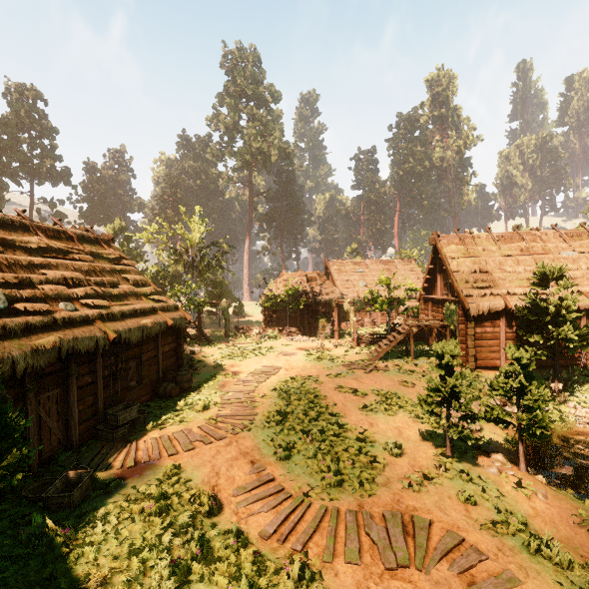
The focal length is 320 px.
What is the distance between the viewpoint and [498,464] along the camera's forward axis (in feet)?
32.2

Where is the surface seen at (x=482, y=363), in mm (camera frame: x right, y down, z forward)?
(10368, 3818, 17789)

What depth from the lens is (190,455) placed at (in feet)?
30.7

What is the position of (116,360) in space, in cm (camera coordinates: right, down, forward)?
(-655, 244, 1165)

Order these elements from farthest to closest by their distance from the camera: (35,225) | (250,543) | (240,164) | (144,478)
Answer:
1. (240,164)
2. (35,225)
3. (144,478)
4. (250,543)

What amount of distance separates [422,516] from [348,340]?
20077 mm

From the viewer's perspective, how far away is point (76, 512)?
6934 millimetres

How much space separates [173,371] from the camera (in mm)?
15492

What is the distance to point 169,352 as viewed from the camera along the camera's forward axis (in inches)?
626

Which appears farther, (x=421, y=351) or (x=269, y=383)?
(x=421, y=351)

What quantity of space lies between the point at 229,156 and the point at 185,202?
1283cm

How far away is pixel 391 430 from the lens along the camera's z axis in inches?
460

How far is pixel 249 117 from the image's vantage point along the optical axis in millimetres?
66666

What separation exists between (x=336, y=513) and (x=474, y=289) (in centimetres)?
1496

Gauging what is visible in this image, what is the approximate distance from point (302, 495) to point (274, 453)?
1.83m

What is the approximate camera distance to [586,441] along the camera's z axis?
40.6ft

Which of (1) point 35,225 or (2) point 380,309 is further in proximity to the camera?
(2) point 380,309

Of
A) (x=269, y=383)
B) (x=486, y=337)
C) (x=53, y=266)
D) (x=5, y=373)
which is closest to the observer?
(x=5, y=373)

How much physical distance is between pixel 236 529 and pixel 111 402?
7377 millimetres

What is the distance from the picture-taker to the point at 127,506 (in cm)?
719

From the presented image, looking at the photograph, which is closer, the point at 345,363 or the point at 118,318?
the point at 118,318

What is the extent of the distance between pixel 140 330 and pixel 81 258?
4.07 meters

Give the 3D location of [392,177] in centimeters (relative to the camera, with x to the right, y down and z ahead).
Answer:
(2370, -2832, 7735)
